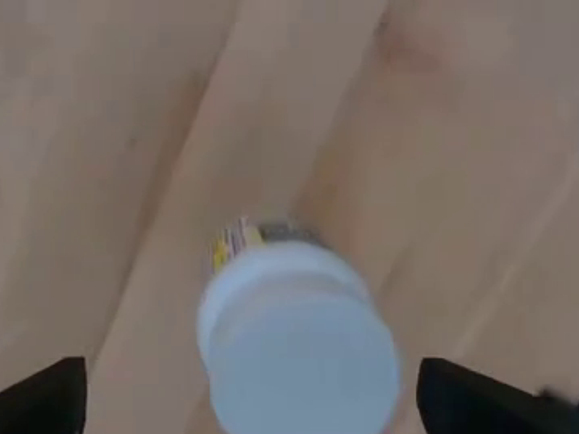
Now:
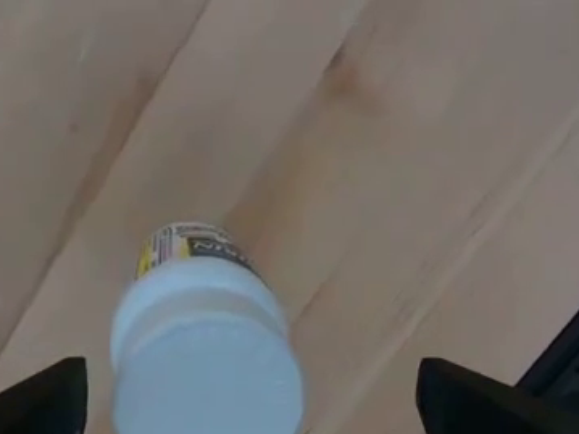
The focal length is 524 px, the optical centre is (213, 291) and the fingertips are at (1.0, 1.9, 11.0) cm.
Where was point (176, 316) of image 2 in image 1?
[255, 303]
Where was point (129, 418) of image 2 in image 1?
[227, 409]
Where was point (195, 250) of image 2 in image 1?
[268, 237]
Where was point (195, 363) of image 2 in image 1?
[285, 346]
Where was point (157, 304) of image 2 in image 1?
[236, 294]
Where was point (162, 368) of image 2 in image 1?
[253, 355]
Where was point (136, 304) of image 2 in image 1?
[216, 297]
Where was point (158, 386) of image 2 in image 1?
[253, 373]
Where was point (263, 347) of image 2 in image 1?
[348, 320]
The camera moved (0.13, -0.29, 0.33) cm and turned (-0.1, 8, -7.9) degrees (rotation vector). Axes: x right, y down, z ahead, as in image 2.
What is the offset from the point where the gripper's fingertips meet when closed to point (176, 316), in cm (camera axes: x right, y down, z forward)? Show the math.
Same point in image 1: (255, 303)
Lens distortion: small
With the camera's turn undone = (255, 303) rotated by (0.1, -8, 7.9) degrees = (180, 303)
Disparity in y = 303 - 316 = -13 px
Pixels from centre = 303 - 291 = 12 px
Depth = (focal length × move down - pixels from centre × move ahead) / disparity = (524 × (-0.29) - 12 × 0.33) / (-13) = (-151.96 - 3.96) / (-13) = -155.92 / (-13) = 12.0 cm
Right of the camera = (x - centre x) × depth / focal length = (176 - 213) × 12.0 / 524 = -0.8 cm
Down from the camera = (y - centre y) × depth / focal length = (316 - 291) × 12.0 / 524 = 0.6 cm
From the fingertips = (right, down, depth) - fingertips = (-0.8, 0.6, 12.0) - (1.0, 1.9, 11.0) = (-1.8, -1.3, 1.0) cm
Between the fingers? maybe
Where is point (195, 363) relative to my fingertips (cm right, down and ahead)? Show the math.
Same point in image 1: (285, 346)
Lens distortion: small
With the camera's turn undone = (285, 346) rotated by (0.1, -8, 7.9) degrees = (204, 349)
Disparity in y = 349 - 363 = -14 px
Pixels from centre = 349 - 291 = 58 px
Depth = (focal length × move down - pixels from centre × move ahead) / disparity = (524 × (-0.29) - 58 × 0.33) / (-14) = (-151.96 - 19.14) / (-14) = -171.1 / (-14) = 12.2 cm
Right of the camera = (x - centre x) × depth / focal length = (195 - 213) × 12.2 / 524 = -0.4 cm
Down from the camera = (y - centre y) × depth / focal length = (363 - 291) × 12.2 / 524 = 1.7 cm
From the fingertips = (right, down, depth) - fingertips = (-0.4, 1.7, 12.2) - (1.0, 1.9, 11.0) = (-1.4, -0.2, 1.2) cm
Between the fingers? maybe
